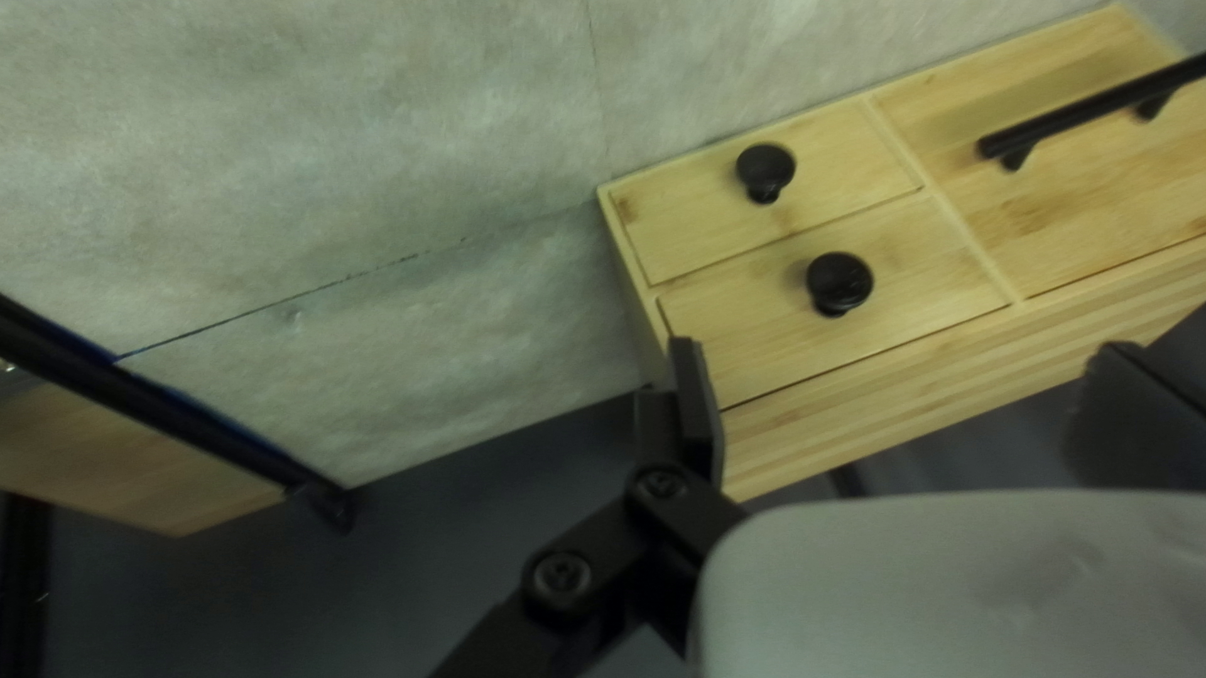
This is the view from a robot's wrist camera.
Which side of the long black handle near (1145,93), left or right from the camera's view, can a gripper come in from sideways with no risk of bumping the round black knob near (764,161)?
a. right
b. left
a.
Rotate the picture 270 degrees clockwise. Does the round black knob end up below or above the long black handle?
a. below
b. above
a.
